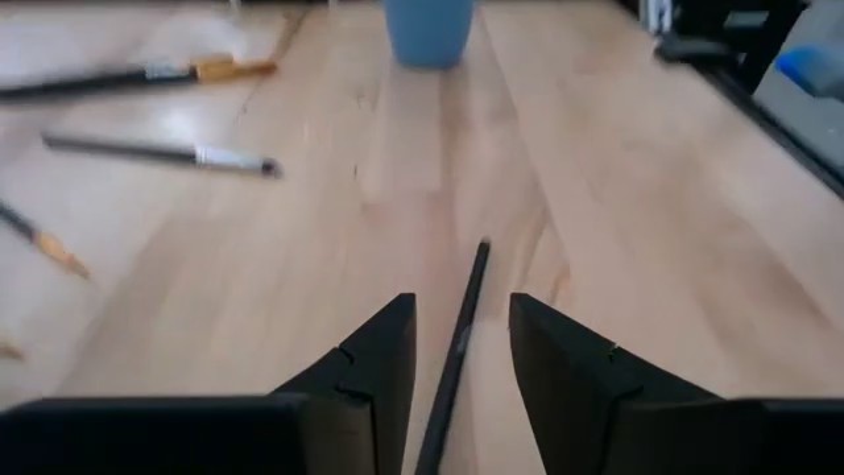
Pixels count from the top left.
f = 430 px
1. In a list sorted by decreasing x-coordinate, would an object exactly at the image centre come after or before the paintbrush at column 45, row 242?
before
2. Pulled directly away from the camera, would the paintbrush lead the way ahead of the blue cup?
no
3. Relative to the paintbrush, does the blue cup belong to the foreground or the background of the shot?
the background
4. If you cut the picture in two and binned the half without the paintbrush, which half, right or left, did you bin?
right
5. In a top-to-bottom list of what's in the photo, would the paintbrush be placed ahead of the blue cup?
no
